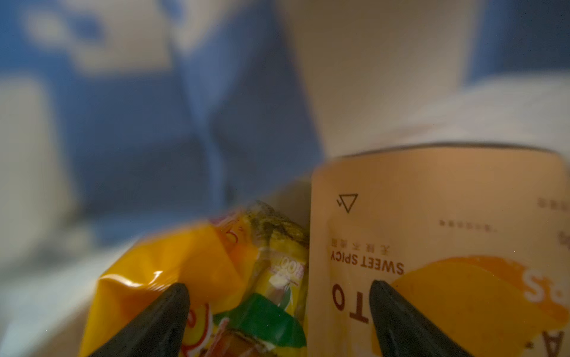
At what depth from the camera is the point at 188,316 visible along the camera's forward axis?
0.102 metres

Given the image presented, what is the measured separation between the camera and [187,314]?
9.4 cm

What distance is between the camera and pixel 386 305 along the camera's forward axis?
0.082 meters

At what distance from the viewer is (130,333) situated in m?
0.064

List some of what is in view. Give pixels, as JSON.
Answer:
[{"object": "orange-yellow foil packet", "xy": [172, 262]}]

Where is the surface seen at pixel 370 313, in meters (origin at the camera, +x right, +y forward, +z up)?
(0.045, 0.097, -0.062)

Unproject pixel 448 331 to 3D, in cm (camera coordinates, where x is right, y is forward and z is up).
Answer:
(7.8, 9.1, -6.6)

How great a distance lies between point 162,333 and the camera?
0.074 m

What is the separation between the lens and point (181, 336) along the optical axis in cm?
8.8

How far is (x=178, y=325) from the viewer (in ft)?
0.277

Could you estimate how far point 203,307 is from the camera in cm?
10.8
